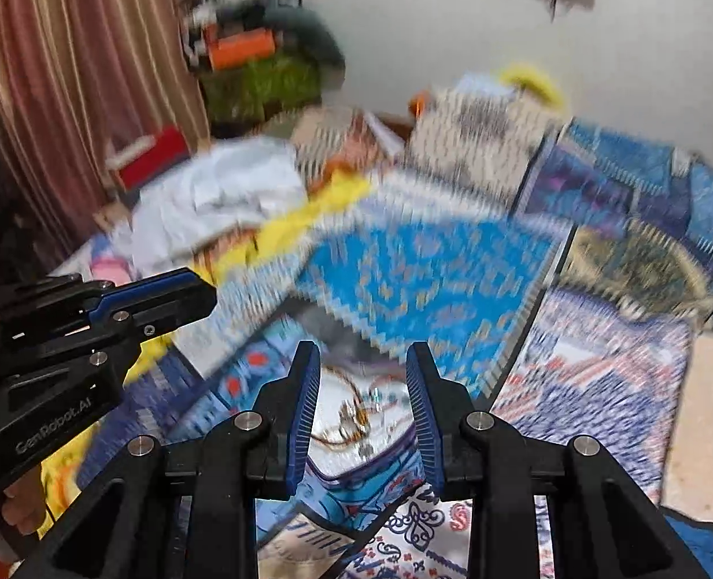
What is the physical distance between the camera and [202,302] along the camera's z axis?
15.1cm

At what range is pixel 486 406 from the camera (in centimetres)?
26.0

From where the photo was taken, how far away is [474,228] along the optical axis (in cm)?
40.7

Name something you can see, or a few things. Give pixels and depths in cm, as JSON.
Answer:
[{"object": "patterned bedspread", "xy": [427, 277], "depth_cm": 35.1}]

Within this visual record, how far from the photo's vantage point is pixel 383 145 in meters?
0.960

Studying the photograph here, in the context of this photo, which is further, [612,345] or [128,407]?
[128,407]

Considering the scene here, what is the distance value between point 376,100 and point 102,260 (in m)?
1.433

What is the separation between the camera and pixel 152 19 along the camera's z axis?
1.135m

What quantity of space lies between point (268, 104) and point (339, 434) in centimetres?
122.5

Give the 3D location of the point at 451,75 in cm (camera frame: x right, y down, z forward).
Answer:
(40.6, -89.7, 127.9)

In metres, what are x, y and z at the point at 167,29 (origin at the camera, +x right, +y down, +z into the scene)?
(-0.931, -1.251, 1.215)

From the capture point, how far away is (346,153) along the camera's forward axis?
959mm

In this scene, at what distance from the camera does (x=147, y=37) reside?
1175mm

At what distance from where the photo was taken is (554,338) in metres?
0.285

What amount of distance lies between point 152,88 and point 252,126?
0.577 m

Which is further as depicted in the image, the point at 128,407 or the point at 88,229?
the point at 88,229

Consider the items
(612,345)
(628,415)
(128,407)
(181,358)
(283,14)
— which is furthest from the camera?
(283,14)

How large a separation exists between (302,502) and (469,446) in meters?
0.192
